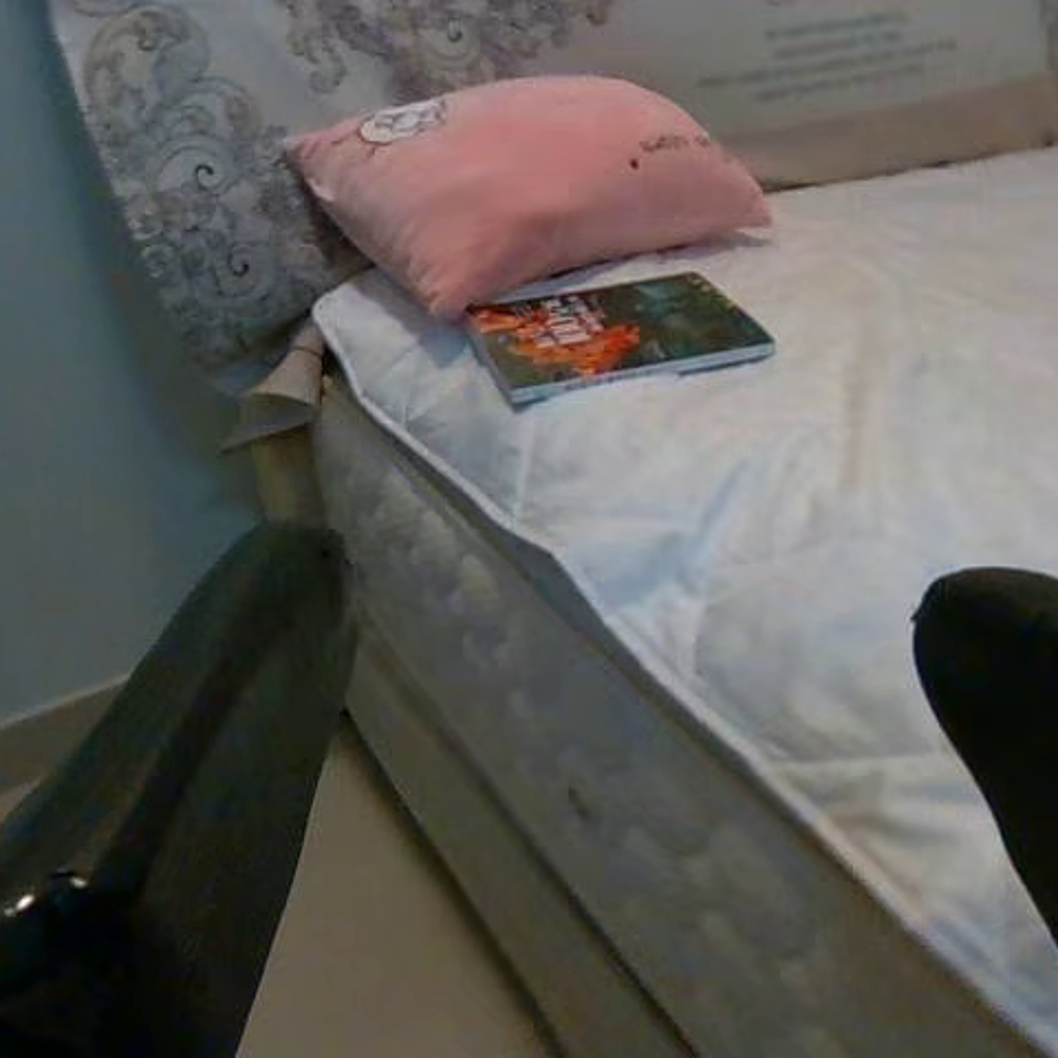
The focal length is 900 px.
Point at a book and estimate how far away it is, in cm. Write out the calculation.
Position in the image: (620, 331)
Edges: (482, 360), (742, 309)
Size in the image = √((742 − 482)² + (360 − 309)²) = 265 px
Actual size ≈ 20.1 cm
Distance from the camera = focal length × actual size ÷ size in the image = 900 × 20.1 ÷ 265 = 68.3 cm
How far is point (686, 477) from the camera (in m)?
0.516
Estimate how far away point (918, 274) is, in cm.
77.5
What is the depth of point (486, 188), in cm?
71.3
